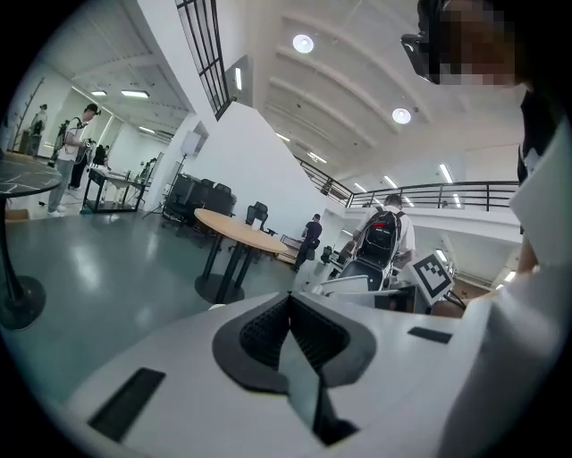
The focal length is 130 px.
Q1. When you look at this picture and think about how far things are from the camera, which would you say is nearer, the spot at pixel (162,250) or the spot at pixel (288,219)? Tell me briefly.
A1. I'd say the spot at pixel (162,250).

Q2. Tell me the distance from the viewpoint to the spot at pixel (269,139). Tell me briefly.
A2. Somewhere near 3.24 metres.

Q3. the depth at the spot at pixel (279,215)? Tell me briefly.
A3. About 3.56 metres from the camera.

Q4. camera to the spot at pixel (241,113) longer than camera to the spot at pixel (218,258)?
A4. yes

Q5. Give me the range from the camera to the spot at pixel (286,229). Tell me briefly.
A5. Estimated at 3.66 metres.

